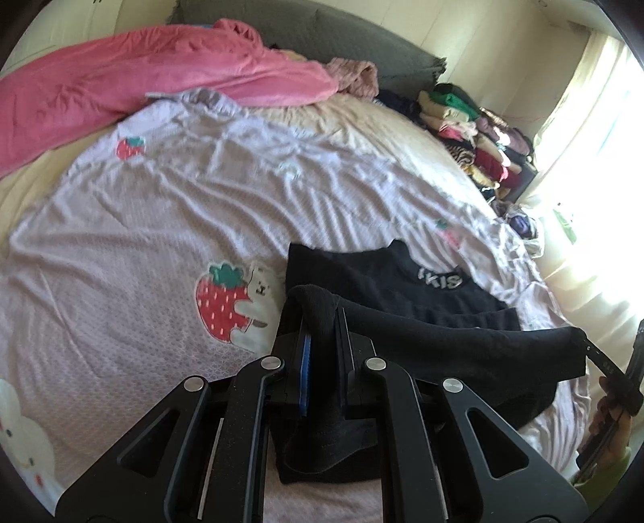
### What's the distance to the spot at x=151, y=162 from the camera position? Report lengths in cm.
Around 26.5 centimeters.

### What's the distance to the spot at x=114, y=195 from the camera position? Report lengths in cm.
Around 21.1 centimeters.

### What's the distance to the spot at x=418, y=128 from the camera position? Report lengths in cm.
Around 127.5 centimeters.

